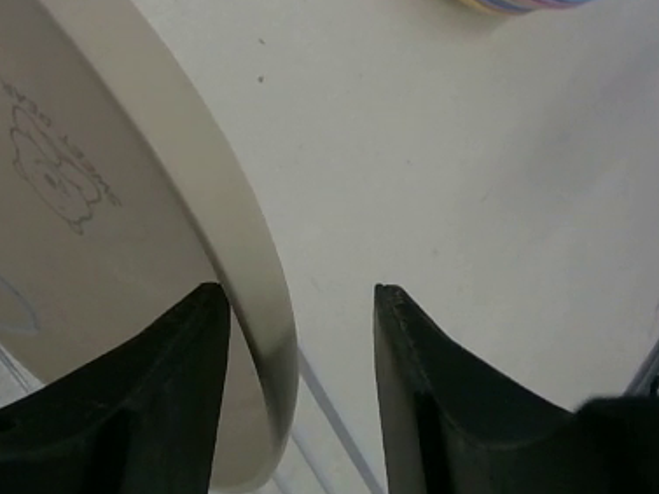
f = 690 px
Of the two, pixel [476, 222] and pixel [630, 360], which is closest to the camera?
pixel [476, 222]
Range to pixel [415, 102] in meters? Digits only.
0.43
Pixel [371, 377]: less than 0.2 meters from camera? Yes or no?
No.
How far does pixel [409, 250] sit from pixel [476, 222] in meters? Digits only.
0.07
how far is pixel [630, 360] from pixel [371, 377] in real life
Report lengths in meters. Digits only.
0.35
